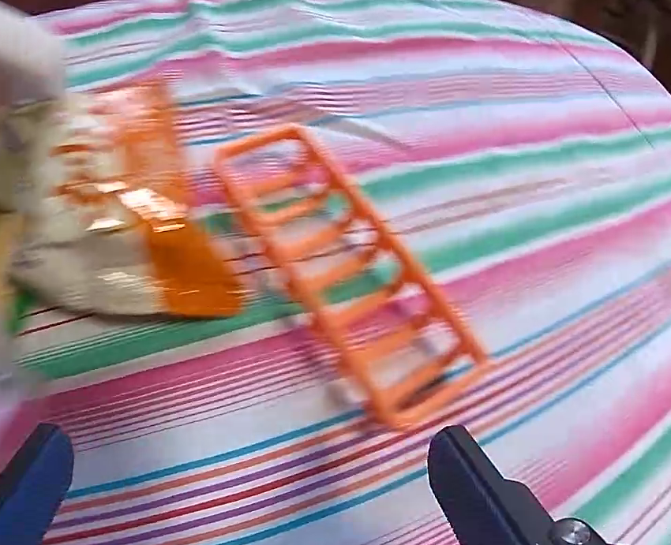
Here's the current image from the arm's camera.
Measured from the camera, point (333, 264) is 0.203 m away.
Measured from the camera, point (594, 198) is 0.268 m away.
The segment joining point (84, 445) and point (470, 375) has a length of 0.145 m.
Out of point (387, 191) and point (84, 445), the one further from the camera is point (387, 191).
